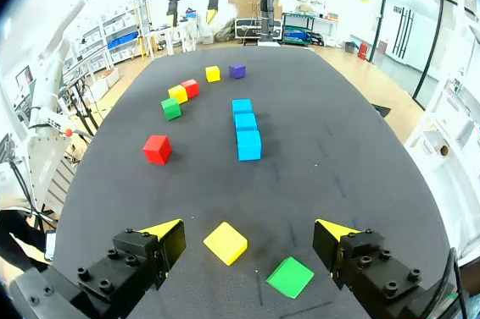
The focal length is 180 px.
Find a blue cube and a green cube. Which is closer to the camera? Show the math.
Blue cube: pixel (248, 140), depth ≈ 23.4 cm
Green cube: pixel (290, 277), depth ≈ 12.8 cm
Depths: 12.8 < 23.4
Closer to the camera: green cube
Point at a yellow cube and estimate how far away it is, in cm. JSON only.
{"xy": [225, 241], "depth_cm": 14.9}
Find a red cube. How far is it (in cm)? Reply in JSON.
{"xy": [157, 149], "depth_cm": 22.0}
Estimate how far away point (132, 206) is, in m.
0.194
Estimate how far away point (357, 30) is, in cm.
325.1
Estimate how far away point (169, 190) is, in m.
0.214
